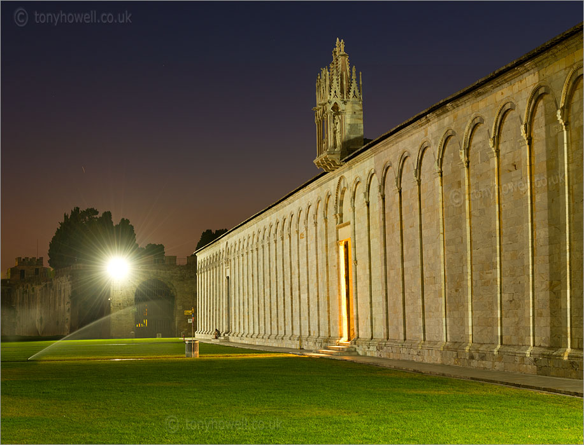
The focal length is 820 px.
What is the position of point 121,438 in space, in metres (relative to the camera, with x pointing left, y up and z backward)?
(2.41, -3.07, -11.65)

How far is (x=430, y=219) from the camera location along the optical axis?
29.9 metres

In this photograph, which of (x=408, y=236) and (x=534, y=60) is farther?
(x=408, y=236)

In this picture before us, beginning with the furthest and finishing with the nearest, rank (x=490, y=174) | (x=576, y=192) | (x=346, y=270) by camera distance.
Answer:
(x=346, y=270), (x=490, y=174), (x=576, y=192)

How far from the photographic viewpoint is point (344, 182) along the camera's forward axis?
40594mm

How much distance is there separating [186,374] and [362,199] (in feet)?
51.5

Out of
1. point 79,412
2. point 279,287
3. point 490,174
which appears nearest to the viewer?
point 79,412

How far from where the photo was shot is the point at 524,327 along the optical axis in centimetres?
2283

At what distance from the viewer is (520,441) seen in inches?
431

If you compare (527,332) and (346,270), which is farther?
(346,270)

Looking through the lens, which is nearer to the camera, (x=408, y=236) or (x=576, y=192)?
(x=576, y=192)

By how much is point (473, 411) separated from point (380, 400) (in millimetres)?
2574

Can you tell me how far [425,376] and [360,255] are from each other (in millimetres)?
15271

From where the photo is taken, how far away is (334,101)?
43.3 meters

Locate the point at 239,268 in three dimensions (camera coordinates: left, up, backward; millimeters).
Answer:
(4376, -3869, -68750)

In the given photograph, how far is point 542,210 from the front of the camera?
22094mm

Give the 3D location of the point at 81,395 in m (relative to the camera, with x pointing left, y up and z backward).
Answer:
(4.65, -3.84, -18.14)

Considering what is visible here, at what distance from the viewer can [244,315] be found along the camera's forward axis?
66.4 m

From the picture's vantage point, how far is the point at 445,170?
93.5 feet

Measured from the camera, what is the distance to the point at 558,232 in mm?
21344

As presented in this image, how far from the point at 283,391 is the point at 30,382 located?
809 centimetres

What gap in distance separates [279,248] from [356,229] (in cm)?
1692

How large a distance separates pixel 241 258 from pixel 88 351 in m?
22.4
